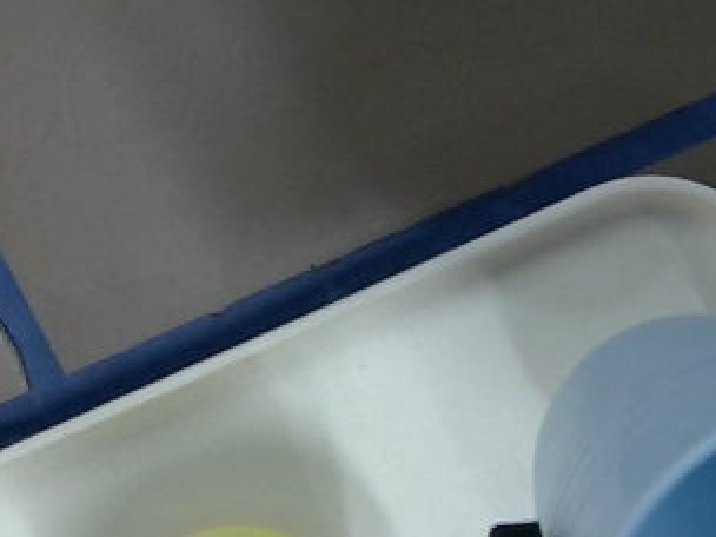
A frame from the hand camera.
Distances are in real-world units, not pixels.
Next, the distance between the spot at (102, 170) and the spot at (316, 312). 6.0 cm
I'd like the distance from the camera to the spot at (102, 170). 26.1 cm
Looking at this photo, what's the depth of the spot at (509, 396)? 26.5 cm
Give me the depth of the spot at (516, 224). 25.3 cm
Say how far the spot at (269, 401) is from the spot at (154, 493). 3.6 cm
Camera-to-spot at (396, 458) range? 27.0 cm
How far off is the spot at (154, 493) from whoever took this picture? 27.3 cm
